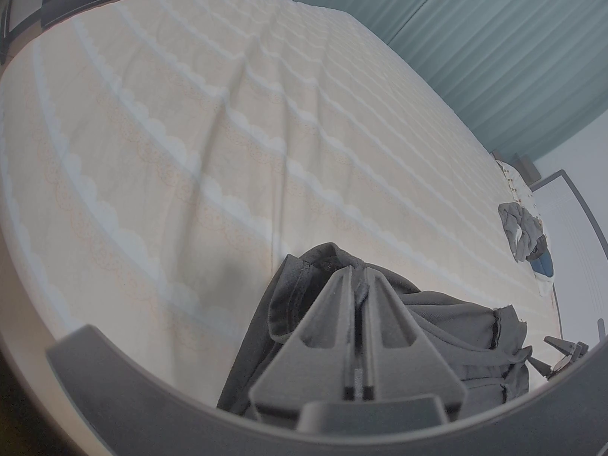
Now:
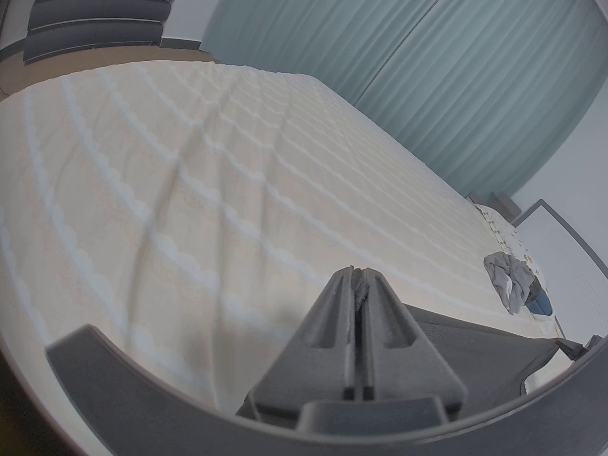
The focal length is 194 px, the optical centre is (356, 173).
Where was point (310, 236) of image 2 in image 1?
[356, 134]
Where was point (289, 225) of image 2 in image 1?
[339, 122]
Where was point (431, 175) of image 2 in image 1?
[459, 121]
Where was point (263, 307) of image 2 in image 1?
[320, 175]
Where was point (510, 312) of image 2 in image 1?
[516, 259]
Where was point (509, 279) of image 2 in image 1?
[520, 228]
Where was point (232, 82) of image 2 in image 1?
[276, 9]
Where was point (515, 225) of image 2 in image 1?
[532, 189]
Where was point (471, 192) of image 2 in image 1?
[495, 149]
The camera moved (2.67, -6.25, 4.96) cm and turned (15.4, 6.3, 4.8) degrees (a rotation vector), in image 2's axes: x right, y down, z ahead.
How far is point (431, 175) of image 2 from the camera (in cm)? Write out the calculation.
Match in image 1: (459, 121)
Lens distortion: too large to triangulate
Depth ≈ 110.6 cm
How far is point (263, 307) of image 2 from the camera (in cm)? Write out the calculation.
Match in image 1: (320, 175)
Lens distortion: too large to triangulate
Depth ≈ 14.9 cm
